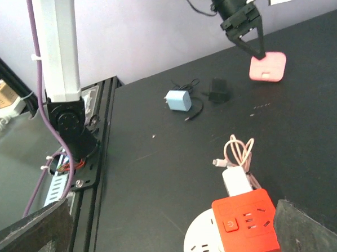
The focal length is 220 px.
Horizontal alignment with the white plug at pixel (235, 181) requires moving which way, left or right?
Right.

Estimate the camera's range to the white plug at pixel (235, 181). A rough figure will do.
Roughly 26 cm.

